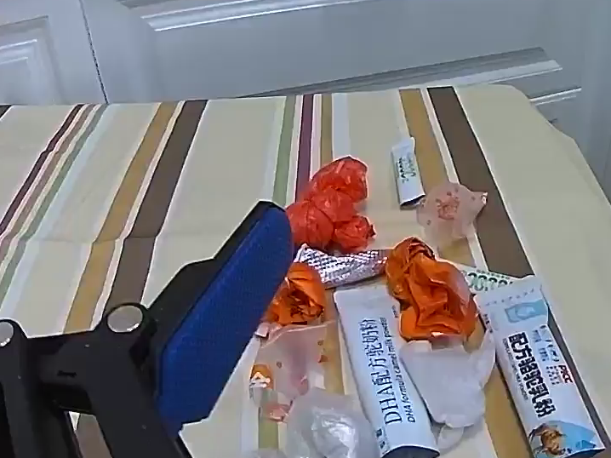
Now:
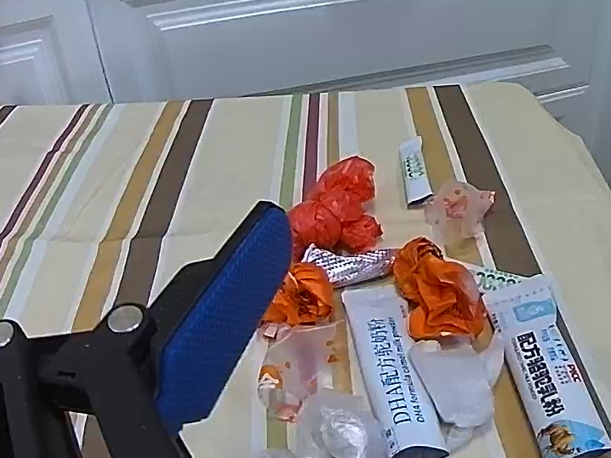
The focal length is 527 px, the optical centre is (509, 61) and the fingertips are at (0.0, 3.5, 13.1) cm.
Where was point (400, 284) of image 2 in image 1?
[392, 285]
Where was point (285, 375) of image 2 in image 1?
[276, 374]
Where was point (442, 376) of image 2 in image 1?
[433, 376]
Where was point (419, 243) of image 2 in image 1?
[410, 244]
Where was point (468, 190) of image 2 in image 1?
[460, 191]
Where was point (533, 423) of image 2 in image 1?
[524, 423]
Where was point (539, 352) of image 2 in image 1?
[530, 352]
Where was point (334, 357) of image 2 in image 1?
[326, 357]
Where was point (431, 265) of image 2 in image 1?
[422, 265]
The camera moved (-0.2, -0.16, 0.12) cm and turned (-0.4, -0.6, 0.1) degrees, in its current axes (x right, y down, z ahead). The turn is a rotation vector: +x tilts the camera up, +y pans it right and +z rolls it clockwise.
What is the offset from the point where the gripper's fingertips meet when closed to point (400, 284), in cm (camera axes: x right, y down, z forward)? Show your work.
Match in image 1: (392, 285)
Lens distortion: too large to triangulate
Depth ≈ 31.3 cm
Right of the camera ≈ -7.0 cm
Down from the camera ≈ 14.4 cm
From the fingertips = (right, down, depth) − fingertips = (-7.0, 14.4, 31.3) − (0.0, 3.5, 13.1) = (-7.0, 10.9, 18.2) cm
Would closing now pinch that exact spot? no
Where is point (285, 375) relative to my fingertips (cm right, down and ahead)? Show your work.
Match in image 1: (276, 374)
Lens distortion: too large to triangulate
Depth ≈ 25.3 cm
Right of the camera ≈ -13.4 cm
Down from the camera ≈ 18.8 cm
From the fingertips = (right, down, depth) − fingertips = (-13.4, 18.8, 25.3) − (0.0, 3.5, 13.1) = (-13.4, 15.3, 12.2) cm
Would closing now pinch that exact spot? no
